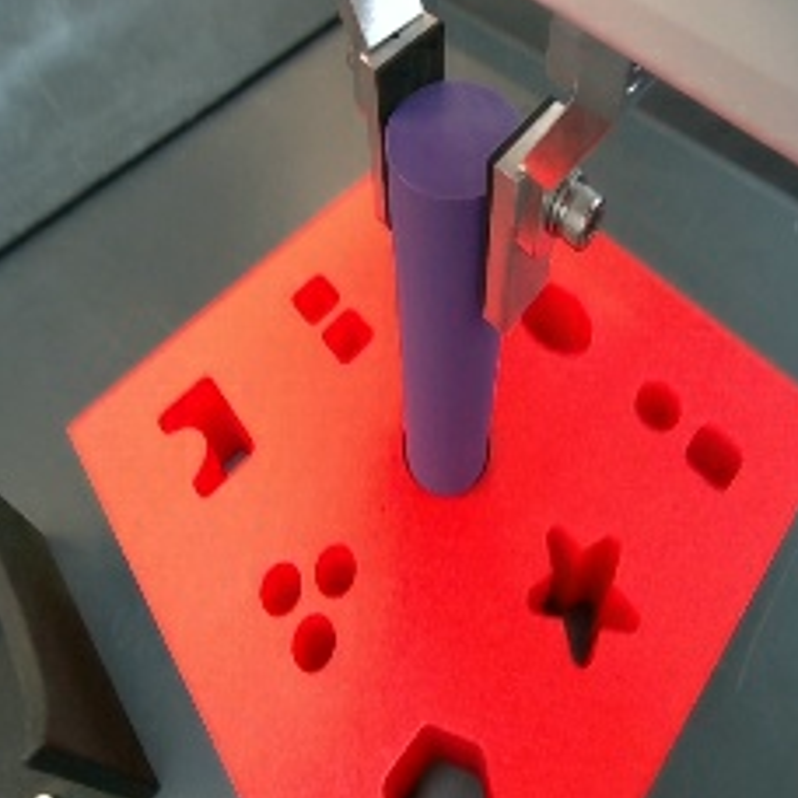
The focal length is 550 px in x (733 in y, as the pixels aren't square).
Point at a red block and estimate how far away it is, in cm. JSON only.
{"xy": [341, 628], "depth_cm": 19.1}
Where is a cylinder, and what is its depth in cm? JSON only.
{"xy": [442, 141], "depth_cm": 12.4}
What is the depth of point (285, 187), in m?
0.39
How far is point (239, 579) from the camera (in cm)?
20.1
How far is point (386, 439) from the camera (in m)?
0.23
